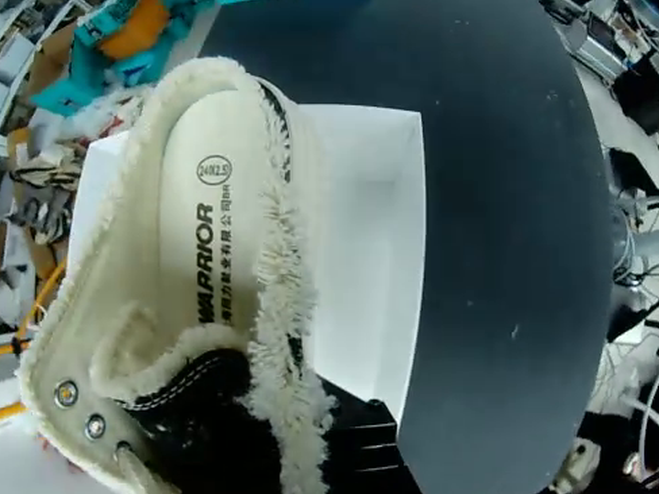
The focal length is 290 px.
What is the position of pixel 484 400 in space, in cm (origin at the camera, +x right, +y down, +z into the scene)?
(19.3, 17.6, 27.1)

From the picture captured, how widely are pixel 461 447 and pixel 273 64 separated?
1.865 ft

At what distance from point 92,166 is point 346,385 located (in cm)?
34.6

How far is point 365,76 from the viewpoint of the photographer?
1.080 ft

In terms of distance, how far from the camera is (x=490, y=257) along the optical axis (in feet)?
0.954

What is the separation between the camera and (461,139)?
309mm

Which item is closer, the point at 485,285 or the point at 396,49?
the point at 485,285

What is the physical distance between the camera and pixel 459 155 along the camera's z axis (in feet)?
1.007

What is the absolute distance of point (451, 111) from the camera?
0.315 m

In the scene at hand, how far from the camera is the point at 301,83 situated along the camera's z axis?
0.334 m

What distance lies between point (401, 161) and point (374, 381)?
0.728 ft

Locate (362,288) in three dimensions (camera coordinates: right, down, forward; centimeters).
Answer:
(3.5, 4.2, 29.4)

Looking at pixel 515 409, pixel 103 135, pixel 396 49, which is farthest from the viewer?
pixel 103 135

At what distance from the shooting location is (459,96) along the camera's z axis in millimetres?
317

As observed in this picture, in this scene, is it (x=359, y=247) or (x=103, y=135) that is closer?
(x=359, y=247)

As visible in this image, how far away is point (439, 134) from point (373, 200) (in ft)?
0.413

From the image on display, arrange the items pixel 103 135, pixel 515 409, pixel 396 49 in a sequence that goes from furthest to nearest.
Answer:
pixel 103 135 > pixel 396 49 > pixel 515 409

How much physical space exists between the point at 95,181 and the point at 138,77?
4.947ft

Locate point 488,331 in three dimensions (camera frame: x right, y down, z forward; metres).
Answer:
(0.185, 0.091, 0.281)

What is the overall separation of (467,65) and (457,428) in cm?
48.7

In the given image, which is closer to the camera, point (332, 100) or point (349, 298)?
point (349, 298)

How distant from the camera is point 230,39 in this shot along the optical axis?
35.5 cm

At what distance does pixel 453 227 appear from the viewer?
0.978 ft
